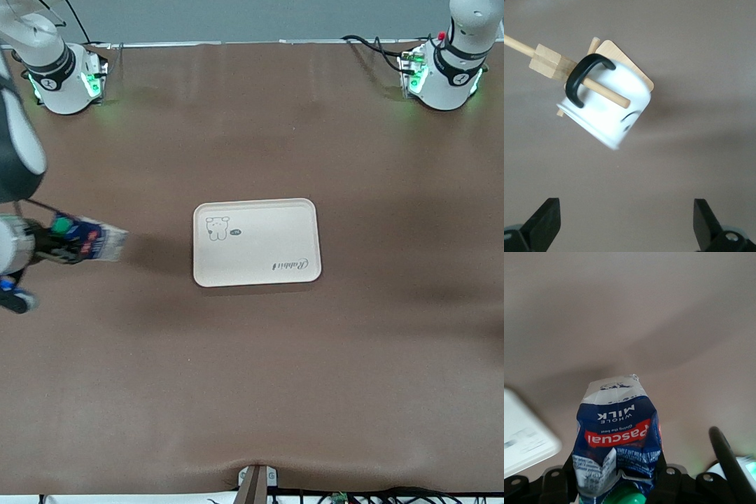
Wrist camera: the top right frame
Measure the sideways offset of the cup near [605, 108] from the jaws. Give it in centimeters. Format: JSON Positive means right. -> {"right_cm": -3.1}
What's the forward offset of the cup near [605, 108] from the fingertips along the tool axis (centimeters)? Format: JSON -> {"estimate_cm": 10.7}
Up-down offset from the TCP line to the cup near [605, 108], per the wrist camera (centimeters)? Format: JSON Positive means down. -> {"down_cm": -7.3}
